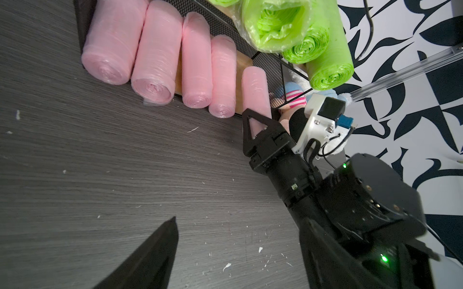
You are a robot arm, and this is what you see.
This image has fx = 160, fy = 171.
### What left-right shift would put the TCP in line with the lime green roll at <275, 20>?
It comes to 40 mm to the right.

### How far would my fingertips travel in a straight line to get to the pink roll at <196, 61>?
approx 230 mm

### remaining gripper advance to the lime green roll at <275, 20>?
Looks like 134 mm.

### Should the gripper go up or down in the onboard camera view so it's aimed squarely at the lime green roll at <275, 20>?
Needs to go up.

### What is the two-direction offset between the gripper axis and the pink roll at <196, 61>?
Go 60 mm to the left and 75 mm up.

